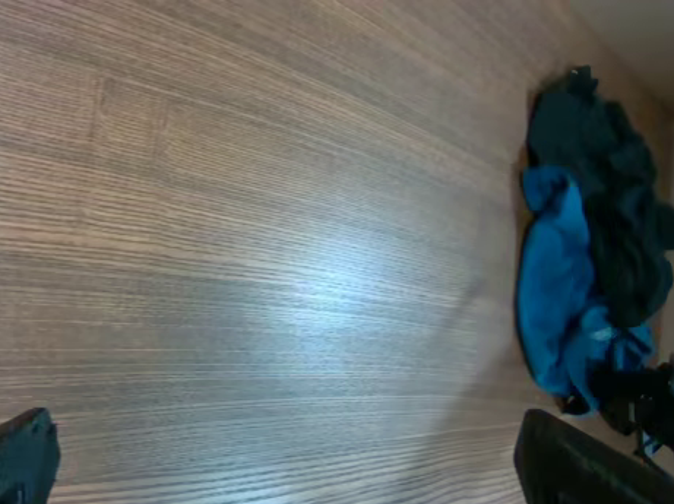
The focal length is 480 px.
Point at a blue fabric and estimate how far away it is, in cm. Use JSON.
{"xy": [570, 341], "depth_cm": 55.6}
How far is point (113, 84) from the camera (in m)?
0.260
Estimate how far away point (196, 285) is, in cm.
29.3
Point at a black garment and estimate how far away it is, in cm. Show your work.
Location: (584, 138)
Endpoints: (555, 83), (664, 300)
Apparent size = √((664 - 555)² + (300 - 83)²) = 243 px
Actual size ≈ 28.4 cm
Depth = focal length × actual size / apparent size = 480 × 28.4 / 243 = 56.1 cm
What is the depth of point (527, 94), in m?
0.525
